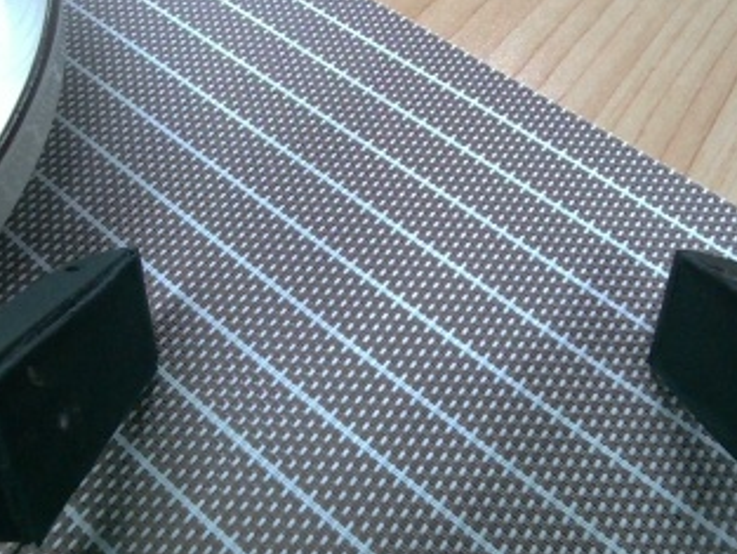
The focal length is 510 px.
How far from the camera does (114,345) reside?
74mm

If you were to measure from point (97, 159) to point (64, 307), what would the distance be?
59mm

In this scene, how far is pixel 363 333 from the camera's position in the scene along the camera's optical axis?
0.10 meters

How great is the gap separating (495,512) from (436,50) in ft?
0.34

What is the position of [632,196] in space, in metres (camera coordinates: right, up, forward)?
(0.057, 0.017, 0.110)

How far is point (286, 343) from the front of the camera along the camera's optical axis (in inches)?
3.78

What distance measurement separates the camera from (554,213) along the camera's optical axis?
0.11 meters

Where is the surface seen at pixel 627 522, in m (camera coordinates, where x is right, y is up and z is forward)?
(0.043, -0.041, 0.085)

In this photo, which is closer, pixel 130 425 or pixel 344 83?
pixel 130 425

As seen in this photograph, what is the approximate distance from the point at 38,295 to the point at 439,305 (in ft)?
0.22

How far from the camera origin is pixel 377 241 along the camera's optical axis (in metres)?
0.10

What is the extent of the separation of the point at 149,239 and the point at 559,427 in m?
0.09

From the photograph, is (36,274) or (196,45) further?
(196,45)

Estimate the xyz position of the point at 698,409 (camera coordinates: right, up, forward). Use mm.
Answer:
(50, -20, 77)

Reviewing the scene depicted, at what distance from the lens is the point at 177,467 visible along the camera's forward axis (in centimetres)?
8.7

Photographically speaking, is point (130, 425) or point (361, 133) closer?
point (130, 425)

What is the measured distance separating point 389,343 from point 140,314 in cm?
4.3

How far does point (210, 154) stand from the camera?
113 millimetres

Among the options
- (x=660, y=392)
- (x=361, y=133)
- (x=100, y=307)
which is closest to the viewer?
(x=100, y=307)

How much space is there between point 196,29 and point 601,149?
0.337 feet

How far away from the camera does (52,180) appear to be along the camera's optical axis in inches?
4.32

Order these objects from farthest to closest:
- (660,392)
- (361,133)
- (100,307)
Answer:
1. (361,133)
2. (660,392)
3. (100,307)

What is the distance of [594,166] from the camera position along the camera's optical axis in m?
0.11
